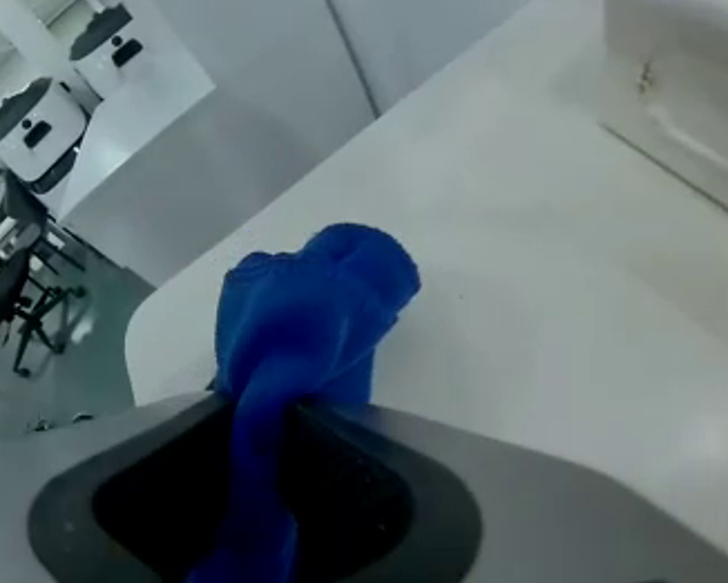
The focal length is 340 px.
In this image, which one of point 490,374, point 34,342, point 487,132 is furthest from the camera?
point 34,342

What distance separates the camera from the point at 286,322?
0.098 meters

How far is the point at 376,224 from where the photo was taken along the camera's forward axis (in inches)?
7.60

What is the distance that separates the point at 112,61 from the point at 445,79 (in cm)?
181.6

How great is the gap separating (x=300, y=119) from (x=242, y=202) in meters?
0.192

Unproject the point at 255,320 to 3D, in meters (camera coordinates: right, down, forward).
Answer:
(-0.032, 0.009, 0.097)

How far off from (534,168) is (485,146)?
3.3 centimetres

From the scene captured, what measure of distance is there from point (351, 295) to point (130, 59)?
1916 millimetres

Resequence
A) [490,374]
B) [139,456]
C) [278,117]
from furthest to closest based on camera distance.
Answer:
[278,117]
[490,374]
[139,456]

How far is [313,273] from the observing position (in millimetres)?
101

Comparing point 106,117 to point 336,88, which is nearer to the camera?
point 336,88

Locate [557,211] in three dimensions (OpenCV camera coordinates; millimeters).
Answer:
(97, -36, 164)

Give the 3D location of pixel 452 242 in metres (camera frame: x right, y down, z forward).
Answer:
(0.045, -0.024, 0.175)

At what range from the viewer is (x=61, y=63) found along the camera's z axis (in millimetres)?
1281

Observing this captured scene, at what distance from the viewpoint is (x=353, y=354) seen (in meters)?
0.107

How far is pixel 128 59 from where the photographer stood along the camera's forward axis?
3.752 feet

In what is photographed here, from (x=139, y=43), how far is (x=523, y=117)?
1.856m

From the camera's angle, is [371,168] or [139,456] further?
[371,168]

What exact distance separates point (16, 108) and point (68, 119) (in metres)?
0.290

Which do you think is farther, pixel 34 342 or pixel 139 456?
pixel 34 342

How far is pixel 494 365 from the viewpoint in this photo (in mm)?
145

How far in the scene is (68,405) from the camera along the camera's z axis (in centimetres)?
124.8

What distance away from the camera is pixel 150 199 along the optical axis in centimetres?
48.3
